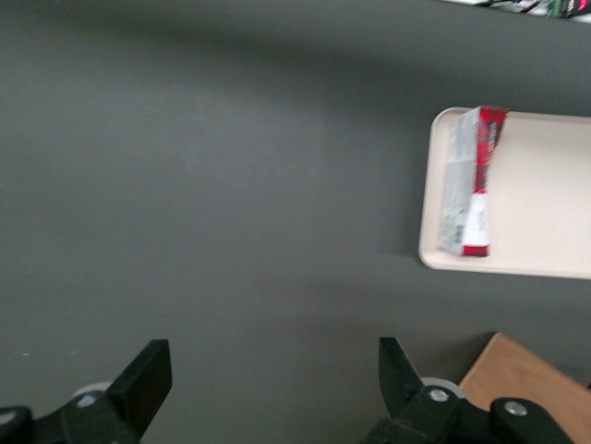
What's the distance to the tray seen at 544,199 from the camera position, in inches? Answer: 23.8
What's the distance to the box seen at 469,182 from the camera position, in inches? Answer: 20.8
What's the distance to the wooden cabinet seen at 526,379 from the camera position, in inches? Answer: 20.3
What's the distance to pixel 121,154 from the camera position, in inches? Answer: 23.4
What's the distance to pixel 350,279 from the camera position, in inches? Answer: 24.4
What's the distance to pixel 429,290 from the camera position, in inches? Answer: 24.5
